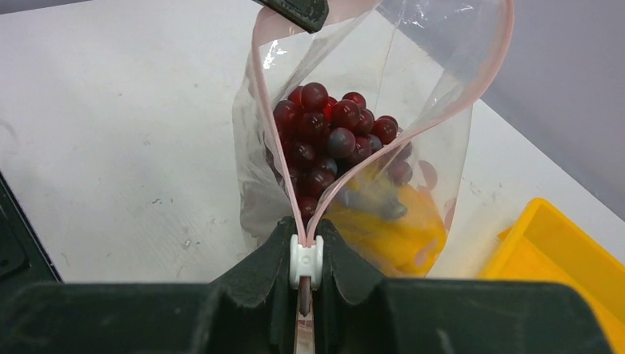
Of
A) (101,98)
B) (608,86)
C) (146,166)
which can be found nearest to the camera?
(146,166)

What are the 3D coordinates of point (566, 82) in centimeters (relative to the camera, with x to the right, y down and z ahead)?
(43.8, -16.2, 59.3)

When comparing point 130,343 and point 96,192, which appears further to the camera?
point 96,192

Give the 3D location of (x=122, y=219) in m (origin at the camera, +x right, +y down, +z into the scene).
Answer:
(-0.200, 0.044, 0.363)

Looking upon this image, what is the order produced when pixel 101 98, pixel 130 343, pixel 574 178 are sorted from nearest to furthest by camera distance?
pixel 130 343
pixel 101 98
pixel 574 178

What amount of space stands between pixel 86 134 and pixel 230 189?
18.2cm

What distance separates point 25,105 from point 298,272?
465 mm

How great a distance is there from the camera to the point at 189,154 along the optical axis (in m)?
0.428

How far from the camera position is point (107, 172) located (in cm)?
38.8

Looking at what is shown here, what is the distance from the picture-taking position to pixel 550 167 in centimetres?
61.2

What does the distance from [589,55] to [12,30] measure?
85.5 centimetres

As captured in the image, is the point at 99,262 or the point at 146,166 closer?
the point at 99,262

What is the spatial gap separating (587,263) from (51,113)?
70.4cm

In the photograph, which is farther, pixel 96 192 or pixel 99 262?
pixel 96 192

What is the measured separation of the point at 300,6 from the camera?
0.156 meters

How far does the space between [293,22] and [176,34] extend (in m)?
0.449

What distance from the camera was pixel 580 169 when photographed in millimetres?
631

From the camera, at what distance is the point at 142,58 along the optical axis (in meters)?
0.498

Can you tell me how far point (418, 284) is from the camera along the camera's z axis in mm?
33

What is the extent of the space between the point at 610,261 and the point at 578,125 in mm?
279

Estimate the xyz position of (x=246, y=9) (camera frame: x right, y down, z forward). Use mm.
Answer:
(-120, -306, 634)

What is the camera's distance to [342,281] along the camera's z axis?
0.258 ft

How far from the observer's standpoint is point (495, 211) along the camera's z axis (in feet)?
1.686
